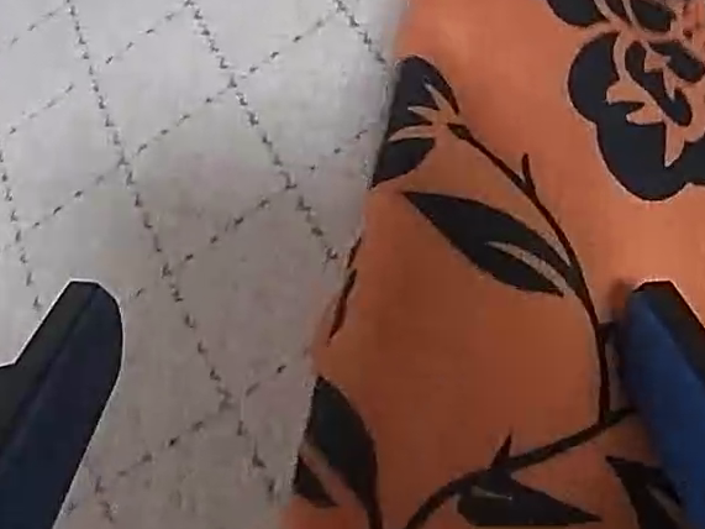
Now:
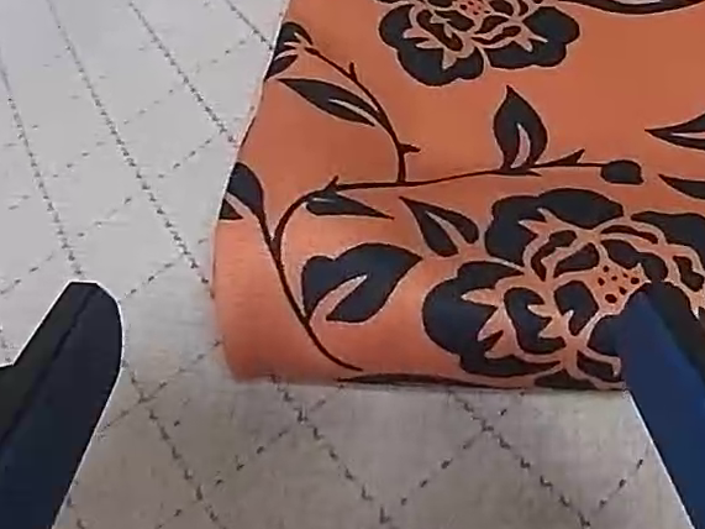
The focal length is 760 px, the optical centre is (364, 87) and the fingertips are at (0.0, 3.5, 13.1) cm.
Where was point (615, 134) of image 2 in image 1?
out of view
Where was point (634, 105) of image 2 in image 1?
out of view
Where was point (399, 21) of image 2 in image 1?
[598, 67]
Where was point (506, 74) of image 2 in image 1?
out of view
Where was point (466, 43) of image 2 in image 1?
[697, 111]
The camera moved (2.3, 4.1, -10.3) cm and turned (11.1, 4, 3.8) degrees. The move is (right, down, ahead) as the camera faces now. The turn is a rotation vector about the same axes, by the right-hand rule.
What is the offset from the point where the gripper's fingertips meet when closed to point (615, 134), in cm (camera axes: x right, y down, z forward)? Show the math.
In image 1: out of view, so can't triangulate
Depth ≈ 20.1 cm
Right of the camera ≈ 6.9 cm
Down from the camera ≈ 1.3 cm
From the fingertips = (right, down, depth) − fingertips = (6.9, 1.3, 20.1) − (0.0, 3.5, 13.1) = (6.9, -2.2, 7.0) cm
Between the fingers? no
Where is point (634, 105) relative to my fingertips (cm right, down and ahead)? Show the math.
In image 1: out of view, so can't triangulate
Depth ≈ 20.6 cm
Right of the camera ≈ 7.6 cm
Down from the camera ≈ 0.5 cm
From the fingertips = (right, down, depth) − fingertips = (7.6, 0.5, 20.6) − (0.0, 3.5, 13.1) = (7.6, -3.0, 7.5) cm
Between the fingers? no
